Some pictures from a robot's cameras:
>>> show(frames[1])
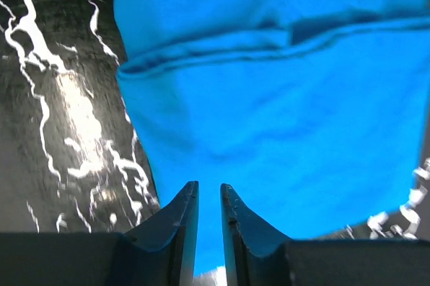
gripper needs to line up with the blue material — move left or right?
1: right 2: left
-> 1
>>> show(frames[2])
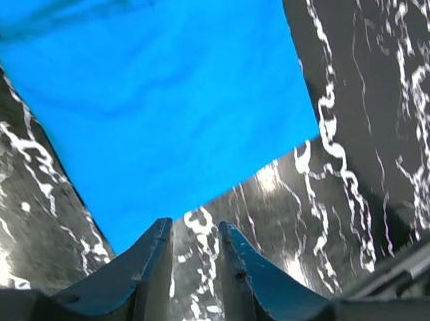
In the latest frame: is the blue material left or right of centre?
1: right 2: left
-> 2
